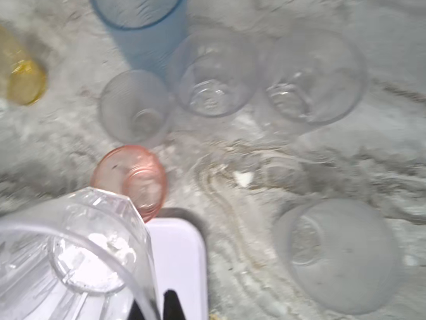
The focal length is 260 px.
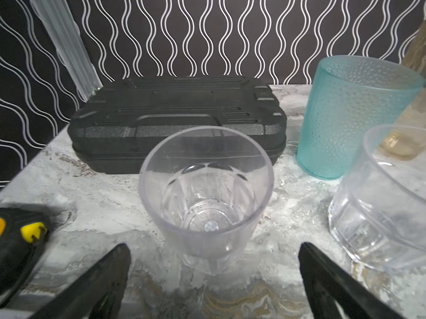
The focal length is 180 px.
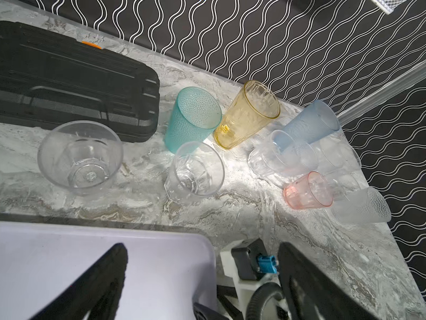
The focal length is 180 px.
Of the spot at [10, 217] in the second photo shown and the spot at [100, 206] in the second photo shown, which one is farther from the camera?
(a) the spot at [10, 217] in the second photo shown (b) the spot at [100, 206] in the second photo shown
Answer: b
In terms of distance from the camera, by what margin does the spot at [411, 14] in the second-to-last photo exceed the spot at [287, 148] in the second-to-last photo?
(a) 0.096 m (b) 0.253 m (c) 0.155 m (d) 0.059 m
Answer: a
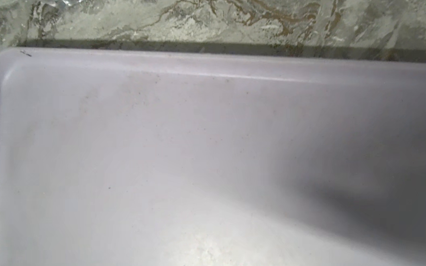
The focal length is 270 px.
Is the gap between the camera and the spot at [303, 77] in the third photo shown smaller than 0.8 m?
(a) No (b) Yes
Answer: b
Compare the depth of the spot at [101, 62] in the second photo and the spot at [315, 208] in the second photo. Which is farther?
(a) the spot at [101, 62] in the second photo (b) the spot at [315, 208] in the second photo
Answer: a
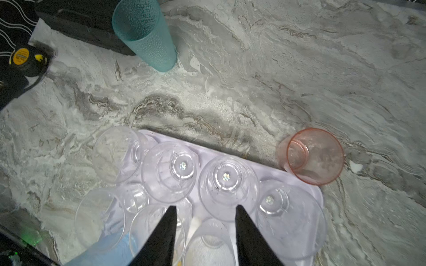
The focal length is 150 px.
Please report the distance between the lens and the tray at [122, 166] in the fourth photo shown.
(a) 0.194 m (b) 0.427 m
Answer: a
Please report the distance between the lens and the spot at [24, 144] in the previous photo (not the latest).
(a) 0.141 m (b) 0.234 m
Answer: b
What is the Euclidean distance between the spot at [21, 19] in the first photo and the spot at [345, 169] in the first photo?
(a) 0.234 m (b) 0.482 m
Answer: b
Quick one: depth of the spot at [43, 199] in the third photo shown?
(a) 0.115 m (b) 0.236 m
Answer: b
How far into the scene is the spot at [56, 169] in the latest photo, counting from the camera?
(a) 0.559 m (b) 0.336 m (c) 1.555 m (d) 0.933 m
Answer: b
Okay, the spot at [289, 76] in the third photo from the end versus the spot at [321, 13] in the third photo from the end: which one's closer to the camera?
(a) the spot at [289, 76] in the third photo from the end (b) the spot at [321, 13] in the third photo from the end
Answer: b
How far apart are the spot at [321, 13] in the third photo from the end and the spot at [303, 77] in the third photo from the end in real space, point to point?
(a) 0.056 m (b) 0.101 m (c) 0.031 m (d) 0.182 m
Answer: d
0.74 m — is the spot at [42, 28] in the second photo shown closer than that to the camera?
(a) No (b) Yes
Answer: b
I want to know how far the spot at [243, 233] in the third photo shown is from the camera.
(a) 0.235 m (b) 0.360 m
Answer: b
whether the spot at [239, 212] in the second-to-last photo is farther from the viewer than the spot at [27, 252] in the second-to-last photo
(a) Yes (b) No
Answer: b
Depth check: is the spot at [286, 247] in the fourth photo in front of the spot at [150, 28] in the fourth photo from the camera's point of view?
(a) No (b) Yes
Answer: b
